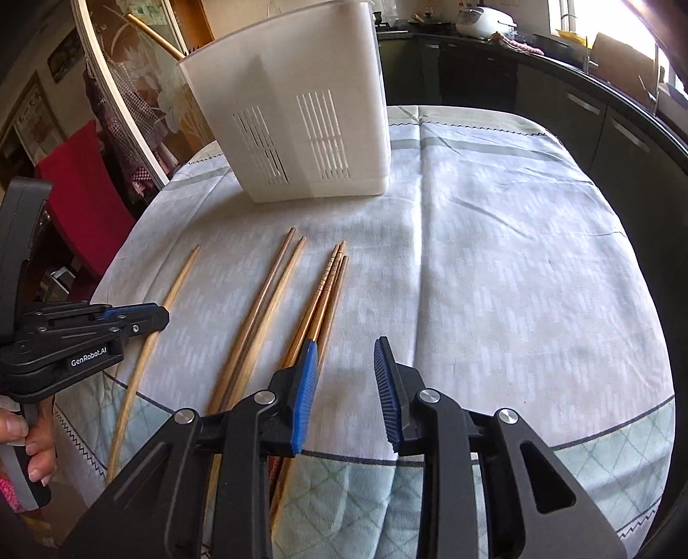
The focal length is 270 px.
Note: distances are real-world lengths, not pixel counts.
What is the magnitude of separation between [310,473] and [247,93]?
0.768ft

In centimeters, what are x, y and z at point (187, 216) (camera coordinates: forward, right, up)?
(26.3, -17.9, 7.8)

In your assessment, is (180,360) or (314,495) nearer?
(314,495)

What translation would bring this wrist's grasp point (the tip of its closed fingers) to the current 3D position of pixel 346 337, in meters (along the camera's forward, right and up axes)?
(0.017, 0.002, 0.007)

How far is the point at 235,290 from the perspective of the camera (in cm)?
18.3

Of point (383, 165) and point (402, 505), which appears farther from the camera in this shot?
point (383, 165)

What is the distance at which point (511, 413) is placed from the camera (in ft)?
0.217

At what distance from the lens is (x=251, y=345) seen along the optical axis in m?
0.150

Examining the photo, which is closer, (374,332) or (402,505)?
(402,505)

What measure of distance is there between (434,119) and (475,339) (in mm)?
298

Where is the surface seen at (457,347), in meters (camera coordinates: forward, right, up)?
(0.129, 0.062, -0.034)

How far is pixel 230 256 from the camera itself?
205 millimetres

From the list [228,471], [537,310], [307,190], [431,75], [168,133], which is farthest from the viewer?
[431,75]

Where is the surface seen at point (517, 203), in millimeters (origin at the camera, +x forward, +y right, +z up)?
(178, 146, 67)

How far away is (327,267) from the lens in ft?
0.571

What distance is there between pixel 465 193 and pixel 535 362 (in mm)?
144

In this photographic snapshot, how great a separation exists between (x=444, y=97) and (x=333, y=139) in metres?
1.440

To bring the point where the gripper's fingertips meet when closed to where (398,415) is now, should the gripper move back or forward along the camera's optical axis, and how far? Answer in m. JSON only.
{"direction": "back", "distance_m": 0.054}

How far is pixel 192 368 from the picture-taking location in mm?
152

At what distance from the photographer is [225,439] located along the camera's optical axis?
0.057 meters

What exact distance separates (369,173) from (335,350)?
13.3cm

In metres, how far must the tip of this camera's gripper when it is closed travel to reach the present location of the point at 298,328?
0.038

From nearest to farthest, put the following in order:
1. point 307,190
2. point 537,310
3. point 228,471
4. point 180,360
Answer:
point 228,471, point 537,310, point 180,360, point 307,190

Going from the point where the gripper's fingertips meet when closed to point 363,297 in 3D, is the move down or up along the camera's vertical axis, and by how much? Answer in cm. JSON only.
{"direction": "up", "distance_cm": 2.9}

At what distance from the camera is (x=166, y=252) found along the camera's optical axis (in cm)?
23.4

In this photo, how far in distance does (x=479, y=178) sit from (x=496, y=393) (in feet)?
0.598

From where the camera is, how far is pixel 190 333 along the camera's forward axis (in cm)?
16.9
